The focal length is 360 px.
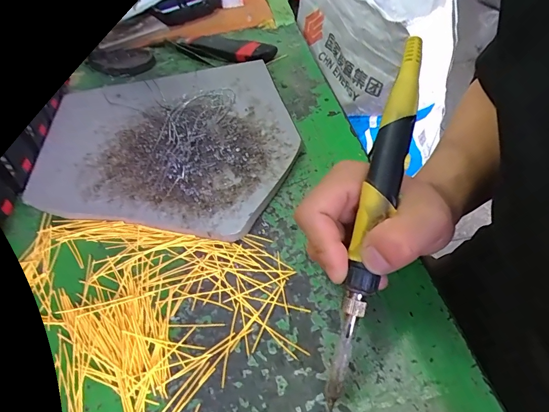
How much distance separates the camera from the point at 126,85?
0.475 m

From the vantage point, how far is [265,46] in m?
0.483

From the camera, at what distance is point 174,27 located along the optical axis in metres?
0.600

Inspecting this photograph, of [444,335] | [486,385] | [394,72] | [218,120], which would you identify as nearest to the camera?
[486,385]

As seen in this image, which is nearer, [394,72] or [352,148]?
[352,148]

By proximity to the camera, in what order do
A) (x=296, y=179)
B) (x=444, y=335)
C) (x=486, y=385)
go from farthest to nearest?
(x=296, y=179), (x=444, y=335), (x=486, y=385)

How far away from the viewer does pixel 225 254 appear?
270 millimetres

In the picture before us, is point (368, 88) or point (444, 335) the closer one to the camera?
point (444, 335)

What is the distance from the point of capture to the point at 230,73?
0.451 meters

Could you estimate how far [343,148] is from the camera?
1.143 ft

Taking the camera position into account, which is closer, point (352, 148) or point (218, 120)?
point (352, 148)

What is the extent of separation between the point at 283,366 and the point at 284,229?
0.105 meters

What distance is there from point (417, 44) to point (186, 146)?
222mm

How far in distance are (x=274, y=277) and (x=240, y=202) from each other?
0.072 metres

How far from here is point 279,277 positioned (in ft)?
0.836

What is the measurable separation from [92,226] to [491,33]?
6.435 feet

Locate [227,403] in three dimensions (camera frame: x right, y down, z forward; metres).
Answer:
(-0.026, 0.110, 0.201)

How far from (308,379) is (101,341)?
13.3 centimetres

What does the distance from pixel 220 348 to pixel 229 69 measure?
0.358 meters

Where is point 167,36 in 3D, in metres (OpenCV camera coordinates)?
(-0.171, -0.271, 0.577)

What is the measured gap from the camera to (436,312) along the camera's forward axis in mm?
229

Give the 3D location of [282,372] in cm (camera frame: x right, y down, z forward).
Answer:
(0.5, 9.7, 21.2)

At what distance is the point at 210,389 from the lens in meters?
0.206
